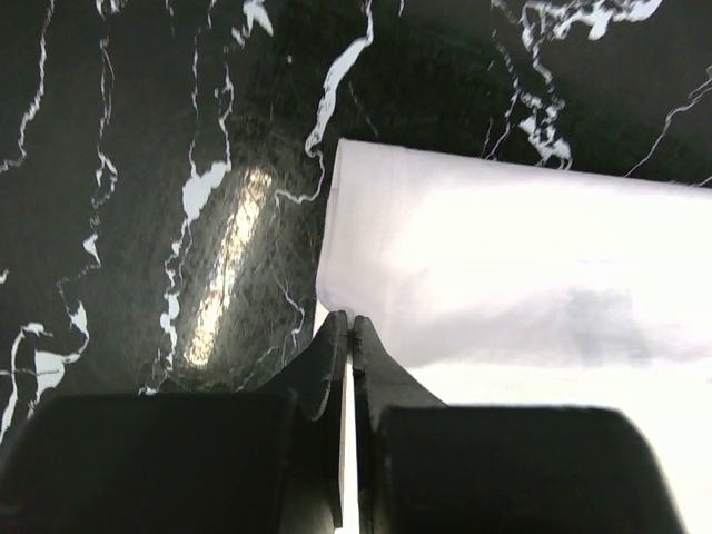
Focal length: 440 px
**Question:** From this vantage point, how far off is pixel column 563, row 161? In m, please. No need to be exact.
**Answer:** In camera coordinates, pixel column 563, row 161 has a depth of 0.18 metres.

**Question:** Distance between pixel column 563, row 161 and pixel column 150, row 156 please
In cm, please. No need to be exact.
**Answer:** The 3D distance between pixel column 563, row 161 and pixel column 150, row 156 comes to 17 centimetres.

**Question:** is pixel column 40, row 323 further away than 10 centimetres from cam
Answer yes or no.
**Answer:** yes

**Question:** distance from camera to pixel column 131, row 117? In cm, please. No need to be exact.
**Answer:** The camera is separated from pixel column 131, row 117 by 17 centimetres.

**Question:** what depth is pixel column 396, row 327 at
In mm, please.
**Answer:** Pixel column 396, row 327 has a depth from the camera of 164 millimetres.

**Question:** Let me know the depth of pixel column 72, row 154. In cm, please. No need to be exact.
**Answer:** Pixel column 72, row 154 sits 17 centimetres from the camera.

